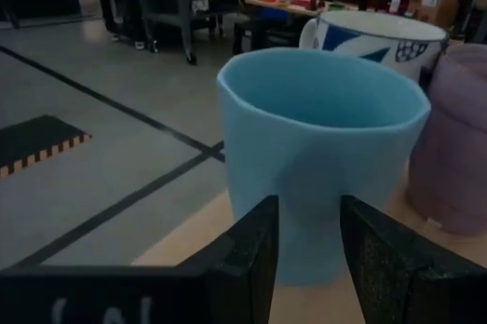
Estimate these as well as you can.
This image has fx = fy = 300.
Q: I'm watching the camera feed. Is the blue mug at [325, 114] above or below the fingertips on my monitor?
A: above
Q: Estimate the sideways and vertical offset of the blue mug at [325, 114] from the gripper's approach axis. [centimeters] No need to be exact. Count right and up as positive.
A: (1, 2)
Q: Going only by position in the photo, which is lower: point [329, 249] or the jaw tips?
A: point [329, 249]
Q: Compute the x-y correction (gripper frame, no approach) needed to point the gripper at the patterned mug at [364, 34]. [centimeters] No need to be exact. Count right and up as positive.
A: (3, 6)
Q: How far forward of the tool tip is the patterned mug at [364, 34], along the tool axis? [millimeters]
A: 90
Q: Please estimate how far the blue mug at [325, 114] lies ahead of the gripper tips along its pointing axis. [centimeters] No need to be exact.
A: 7
